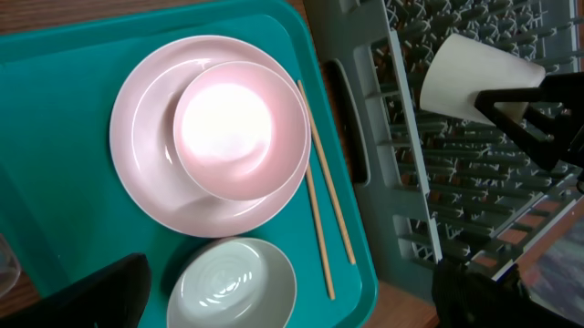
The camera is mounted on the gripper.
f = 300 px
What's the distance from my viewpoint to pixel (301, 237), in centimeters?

about 34.9 centimeters

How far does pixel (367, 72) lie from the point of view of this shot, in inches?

about 12.0 inches

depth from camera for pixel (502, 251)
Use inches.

about 16.0 inches

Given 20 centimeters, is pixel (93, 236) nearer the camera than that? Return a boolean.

false

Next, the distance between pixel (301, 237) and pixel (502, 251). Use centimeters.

about 28.7 centimeters

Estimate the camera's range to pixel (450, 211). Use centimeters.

about 42.6 centimeters

